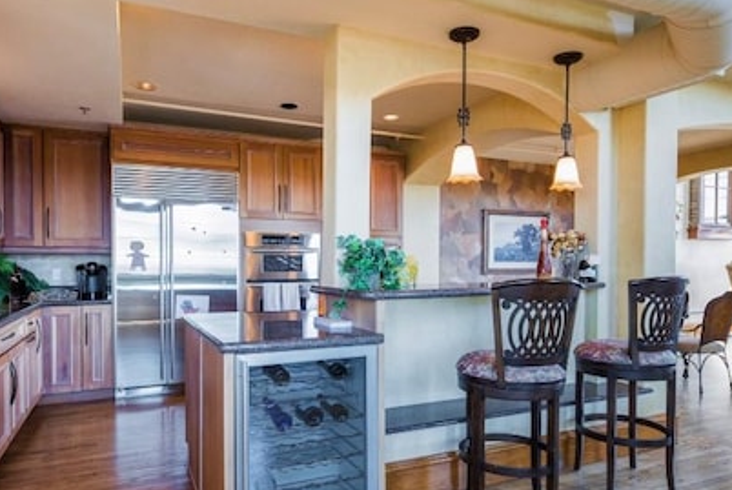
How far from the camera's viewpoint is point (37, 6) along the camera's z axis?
2.60m

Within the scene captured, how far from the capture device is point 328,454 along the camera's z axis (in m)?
2.41

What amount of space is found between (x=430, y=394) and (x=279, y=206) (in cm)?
286

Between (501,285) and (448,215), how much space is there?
4.41m

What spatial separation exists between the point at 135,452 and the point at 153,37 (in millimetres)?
2576

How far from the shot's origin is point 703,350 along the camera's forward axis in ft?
15.8

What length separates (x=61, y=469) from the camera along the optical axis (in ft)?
10.3

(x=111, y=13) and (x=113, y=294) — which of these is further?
(x=113, y=294)

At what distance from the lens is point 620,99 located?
3296mm

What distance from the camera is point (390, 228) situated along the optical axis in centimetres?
604

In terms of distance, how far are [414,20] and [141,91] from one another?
264cm

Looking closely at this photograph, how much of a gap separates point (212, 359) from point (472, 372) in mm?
1164

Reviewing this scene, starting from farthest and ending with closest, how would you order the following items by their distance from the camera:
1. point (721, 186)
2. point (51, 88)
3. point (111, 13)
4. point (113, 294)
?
1. point (721, 186)
2. point (113, 294)
3. point (51, 88)
4. point (111, 13)

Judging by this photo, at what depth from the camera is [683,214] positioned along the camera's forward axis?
9.40 meters

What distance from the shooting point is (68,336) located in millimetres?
4571

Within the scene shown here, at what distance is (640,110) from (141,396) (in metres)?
4.54

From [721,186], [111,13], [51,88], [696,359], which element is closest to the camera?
[111,13]

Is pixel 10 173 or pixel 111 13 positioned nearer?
pixel 111 13

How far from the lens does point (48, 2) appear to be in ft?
8.40

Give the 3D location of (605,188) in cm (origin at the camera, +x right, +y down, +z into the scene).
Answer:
(162, -37, 369)

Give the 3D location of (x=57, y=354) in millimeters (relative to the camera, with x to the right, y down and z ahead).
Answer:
(-2577, 921, 4529)

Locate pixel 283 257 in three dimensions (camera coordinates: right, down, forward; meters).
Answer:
(-0.79, 0.13, 5.23)

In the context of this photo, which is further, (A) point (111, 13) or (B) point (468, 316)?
(B) point (468, 316)
